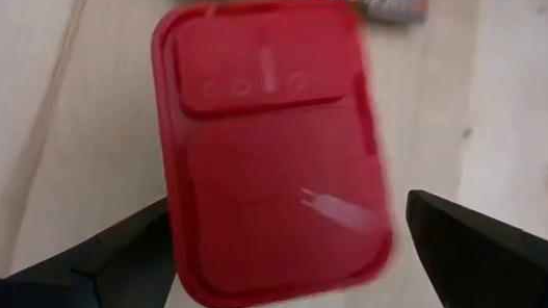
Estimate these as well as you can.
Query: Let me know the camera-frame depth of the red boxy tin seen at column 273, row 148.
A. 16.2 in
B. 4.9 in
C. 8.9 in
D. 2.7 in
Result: D.
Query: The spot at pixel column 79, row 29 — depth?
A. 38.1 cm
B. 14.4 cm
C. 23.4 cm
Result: B.
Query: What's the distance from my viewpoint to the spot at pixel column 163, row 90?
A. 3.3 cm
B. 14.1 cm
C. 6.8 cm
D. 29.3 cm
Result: C.
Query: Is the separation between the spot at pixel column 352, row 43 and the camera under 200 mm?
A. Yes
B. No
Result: A.
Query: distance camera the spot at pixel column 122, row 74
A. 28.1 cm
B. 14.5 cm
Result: B.
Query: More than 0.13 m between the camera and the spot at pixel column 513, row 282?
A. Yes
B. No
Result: B.
